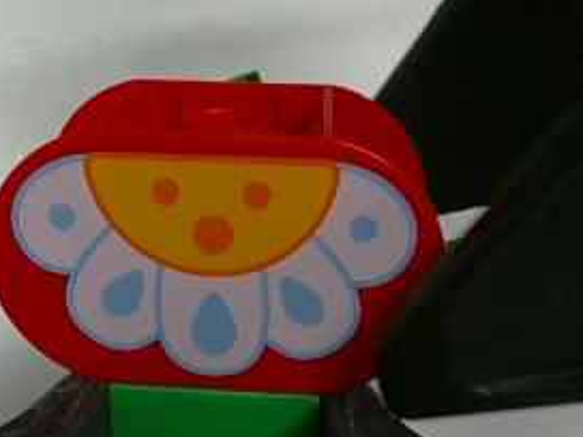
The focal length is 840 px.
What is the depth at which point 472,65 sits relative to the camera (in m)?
0.18

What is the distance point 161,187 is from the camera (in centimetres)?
10.9

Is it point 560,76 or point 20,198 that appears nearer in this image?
point 20,198

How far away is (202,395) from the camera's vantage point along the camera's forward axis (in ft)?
0.40

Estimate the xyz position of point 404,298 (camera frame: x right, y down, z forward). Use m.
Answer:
(0.015, 0.011, 0.114)

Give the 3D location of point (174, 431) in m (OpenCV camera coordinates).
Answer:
(-0.018, 0.032, 0.124)

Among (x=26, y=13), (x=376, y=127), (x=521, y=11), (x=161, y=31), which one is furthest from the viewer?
(x=161, y=31)

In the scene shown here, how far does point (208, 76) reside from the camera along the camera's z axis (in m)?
0.34

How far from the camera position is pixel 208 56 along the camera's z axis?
0.35 m

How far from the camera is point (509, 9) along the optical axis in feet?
0.58

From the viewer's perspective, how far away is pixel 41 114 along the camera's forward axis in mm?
303

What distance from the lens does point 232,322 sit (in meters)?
0.12

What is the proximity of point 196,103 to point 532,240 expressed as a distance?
0.05 meters

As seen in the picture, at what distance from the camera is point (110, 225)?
11.1cm

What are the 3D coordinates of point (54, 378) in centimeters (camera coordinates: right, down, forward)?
(-8.3, 5.6, 28.9)

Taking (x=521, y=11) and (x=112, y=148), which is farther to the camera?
(x=521, y=11)

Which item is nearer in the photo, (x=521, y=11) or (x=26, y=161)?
(x=26, y=161)

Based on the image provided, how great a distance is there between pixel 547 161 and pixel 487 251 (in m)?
0.01

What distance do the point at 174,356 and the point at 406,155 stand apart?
44 millimetres

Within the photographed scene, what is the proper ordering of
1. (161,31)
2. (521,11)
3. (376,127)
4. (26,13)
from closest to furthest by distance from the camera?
(376,127) < (521,11) < (26,13) < (161,31)

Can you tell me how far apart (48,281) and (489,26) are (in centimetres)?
10.8

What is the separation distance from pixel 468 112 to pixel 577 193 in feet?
0.28

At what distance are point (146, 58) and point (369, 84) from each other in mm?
110
